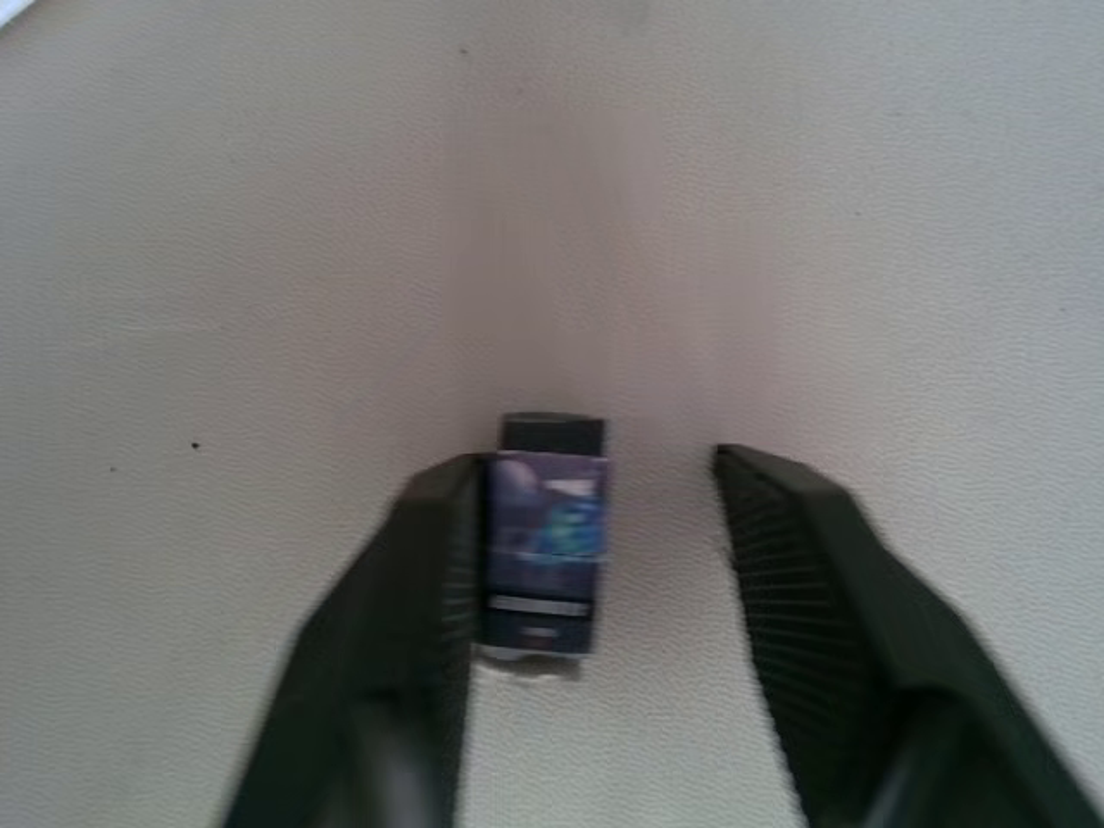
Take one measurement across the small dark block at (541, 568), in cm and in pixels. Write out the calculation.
Physical size ≈ 3.3 cm
Endpoints: (539, 655), (546, 414)
Size in the image = sqrt((546 - 539)^2 + (655 - 414)^2) = 241 px
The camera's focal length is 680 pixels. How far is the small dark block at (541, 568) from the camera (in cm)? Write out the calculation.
Depth = focal length * physical size / size in the image = 680 * 3.3 / 241 = 9.3 cm
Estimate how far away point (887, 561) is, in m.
0.070
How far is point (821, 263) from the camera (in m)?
0.102
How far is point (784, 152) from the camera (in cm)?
10.3
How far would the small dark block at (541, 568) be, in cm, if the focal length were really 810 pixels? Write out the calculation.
Depth = focal length * physical size / size in the image = 810 * 3.3 / 241 = 11.1 cm
